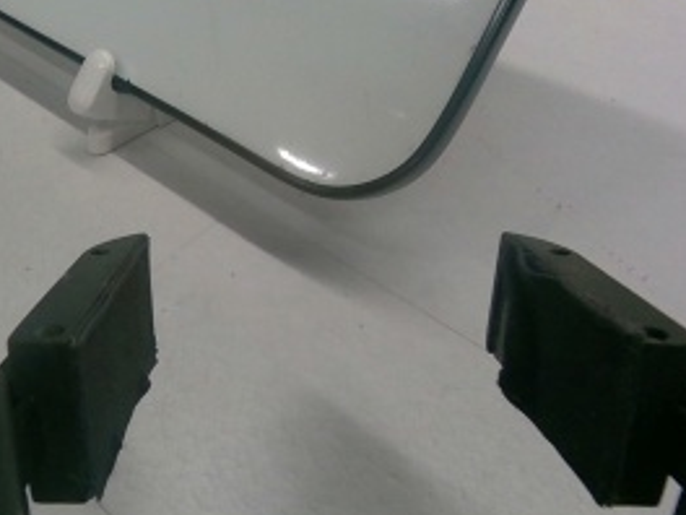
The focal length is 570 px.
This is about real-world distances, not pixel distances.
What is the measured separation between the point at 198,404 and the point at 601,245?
0.14m

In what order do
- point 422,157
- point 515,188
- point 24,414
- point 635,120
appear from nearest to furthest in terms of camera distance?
point 24,414, point 422,157, point 515,188, point 635,120

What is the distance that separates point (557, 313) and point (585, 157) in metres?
0.16

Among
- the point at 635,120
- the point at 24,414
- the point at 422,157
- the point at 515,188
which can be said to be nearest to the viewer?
the point at 24,414

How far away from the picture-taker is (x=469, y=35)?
14.2 centimetres

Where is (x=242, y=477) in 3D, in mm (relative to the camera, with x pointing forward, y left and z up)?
(131, 24, -51)

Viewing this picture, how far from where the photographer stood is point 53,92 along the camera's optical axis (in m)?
0.22

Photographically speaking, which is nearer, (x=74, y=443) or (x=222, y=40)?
(x=74, y=443)

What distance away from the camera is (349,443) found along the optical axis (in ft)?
0.46

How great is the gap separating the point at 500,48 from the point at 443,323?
7.5 cm

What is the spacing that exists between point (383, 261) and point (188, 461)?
8.3 centimetres

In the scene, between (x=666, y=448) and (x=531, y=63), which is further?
(x=531, y=63)

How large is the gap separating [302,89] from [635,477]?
0.395ft

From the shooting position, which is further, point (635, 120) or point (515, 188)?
point (635, 120)

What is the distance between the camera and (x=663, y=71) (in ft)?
0.91

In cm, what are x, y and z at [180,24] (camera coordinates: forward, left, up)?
(17.3, 5.2, 7.4)

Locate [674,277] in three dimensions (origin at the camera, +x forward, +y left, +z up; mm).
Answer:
(190, -102, -6)

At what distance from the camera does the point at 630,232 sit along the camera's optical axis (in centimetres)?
20.2

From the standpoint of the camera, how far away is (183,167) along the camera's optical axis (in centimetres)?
19.8

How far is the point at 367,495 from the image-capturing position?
0.13m

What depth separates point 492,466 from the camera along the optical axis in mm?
142

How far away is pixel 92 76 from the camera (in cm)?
17.8

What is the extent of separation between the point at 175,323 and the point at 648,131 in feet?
0.67
